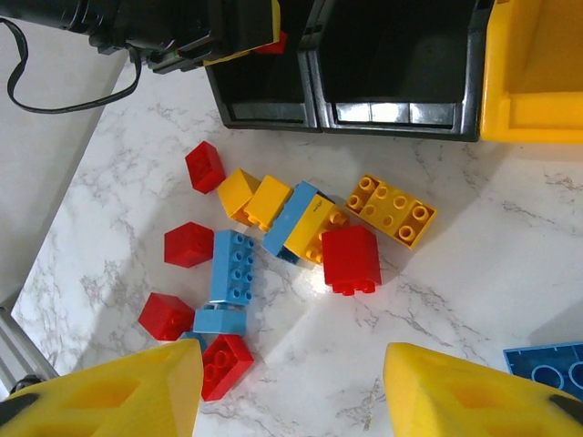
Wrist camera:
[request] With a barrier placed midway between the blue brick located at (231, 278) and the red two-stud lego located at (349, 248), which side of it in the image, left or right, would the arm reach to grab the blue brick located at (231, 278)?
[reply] left
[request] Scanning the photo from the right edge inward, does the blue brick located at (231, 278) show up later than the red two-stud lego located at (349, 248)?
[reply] yes
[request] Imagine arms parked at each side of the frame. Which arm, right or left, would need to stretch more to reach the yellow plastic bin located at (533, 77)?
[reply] left
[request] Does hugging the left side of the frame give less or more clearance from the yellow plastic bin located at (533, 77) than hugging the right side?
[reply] more
